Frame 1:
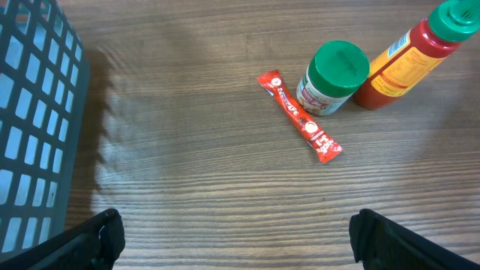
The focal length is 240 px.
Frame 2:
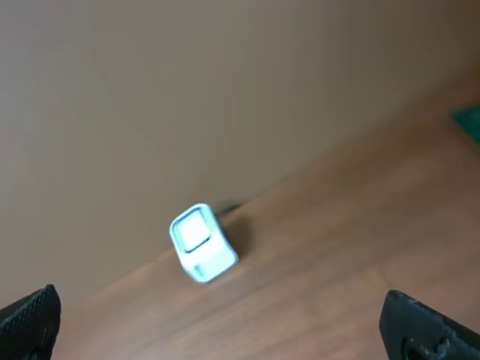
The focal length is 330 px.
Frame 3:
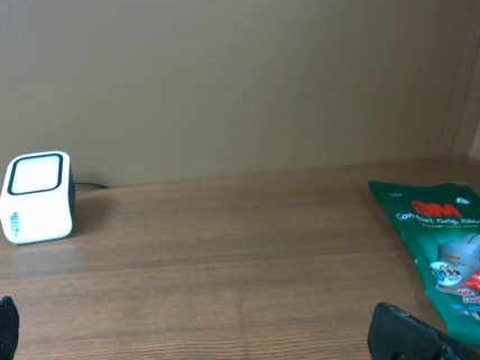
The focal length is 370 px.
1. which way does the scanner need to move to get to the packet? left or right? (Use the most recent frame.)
Right.
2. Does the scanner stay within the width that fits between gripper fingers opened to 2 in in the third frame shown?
No.
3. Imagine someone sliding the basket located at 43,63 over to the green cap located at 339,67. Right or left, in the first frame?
Right.
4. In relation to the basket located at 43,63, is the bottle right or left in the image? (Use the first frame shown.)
Right.
